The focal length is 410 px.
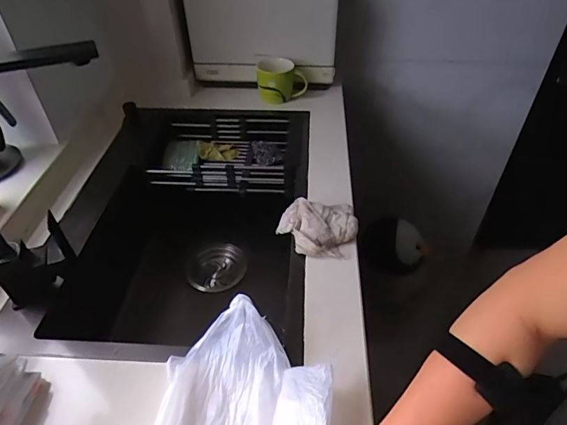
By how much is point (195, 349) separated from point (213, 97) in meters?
0.80

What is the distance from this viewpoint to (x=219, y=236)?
100.4 cm

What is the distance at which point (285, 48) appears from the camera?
1188 millimetres

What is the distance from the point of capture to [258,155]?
1.03 meters

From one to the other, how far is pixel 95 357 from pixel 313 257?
353mm

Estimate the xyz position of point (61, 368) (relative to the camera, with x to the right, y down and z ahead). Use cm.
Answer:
(-29.7, 20.8, 55.1)

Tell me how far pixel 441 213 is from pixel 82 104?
1.45 metres

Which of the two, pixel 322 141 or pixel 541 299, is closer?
pixel 541 299

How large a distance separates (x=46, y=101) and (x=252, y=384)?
89.5cm

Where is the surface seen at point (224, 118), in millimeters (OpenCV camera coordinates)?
(-154, -245, 1075)

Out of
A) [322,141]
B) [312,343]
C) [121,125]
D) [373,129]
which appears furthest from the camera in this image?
[373,129]

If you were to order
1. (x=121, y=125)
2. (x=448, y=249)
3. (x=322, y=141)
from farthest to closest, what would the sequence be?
(x=448, y=249) → (x=322, y=141) → (x=121, y=125)

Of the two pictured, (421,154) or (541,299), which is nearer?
(541,299)

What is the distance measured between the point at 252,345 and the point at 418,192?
1.36 meters

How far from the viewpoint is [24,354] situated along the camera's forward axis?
56.7cm

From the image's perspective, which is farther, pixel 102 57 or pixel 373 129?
pixel 373 129

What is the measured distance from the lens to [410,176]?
1.67 metres

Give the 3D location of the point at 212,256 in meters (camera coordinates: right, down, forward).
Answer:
(-0.174, 0.106, 1.002)

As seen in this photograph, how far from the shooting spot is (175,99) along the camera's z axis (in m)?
1.18

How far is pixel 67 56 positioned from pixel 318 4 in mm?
758

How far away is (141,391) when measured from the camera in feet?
1.78

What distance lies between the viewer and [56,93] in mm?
1023

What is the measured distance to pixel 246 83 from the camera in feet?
3.82
